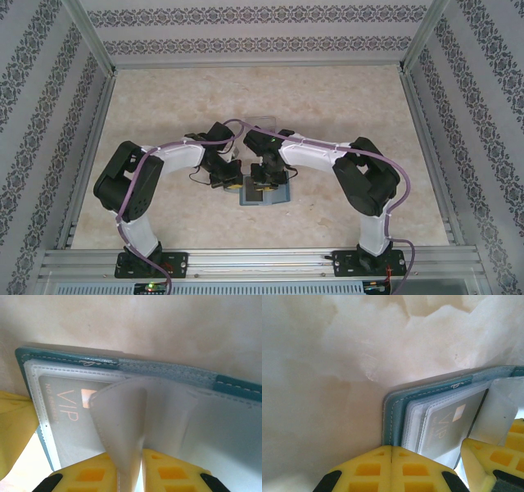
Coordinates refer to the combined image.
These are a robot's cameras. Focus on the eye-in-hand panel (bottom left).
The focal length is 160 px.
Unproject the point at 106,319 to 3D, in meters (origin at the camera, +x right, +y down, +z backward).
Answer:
(-0.011, -0.032, -0.069)

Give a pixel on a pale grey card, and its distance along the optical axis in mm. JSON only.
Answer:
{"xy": [67, 411], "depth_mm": 93}

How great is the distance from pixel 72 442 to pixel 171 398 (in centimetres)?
7.0

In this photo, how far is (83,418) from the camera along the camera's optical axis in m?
0.09

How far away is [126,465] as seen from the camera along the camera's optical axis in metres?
0.08

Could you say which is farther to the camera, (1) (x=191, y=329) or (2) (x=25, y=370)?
(2) (x=25, y=370)

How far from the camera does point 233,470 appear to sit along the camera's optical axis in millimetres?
90

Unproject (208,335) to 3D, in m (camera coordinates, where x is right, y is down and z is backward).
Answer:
(0.030, -0.023, -0.063)

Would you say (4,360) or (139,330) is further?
(4,360)

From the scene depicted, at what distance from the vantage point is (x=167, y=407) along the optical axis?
80 mm

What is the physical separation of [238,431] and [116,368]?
0.221 ft

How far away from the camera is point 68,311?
2.80 inches

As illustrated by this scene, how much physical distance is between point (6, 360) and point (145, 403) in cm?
8.5

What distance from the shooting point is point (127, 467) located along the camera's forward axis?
0.262 feet

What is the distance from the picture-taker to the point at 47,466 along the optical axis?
14.1 centimetres

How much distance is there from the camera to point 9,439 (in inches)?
3.05
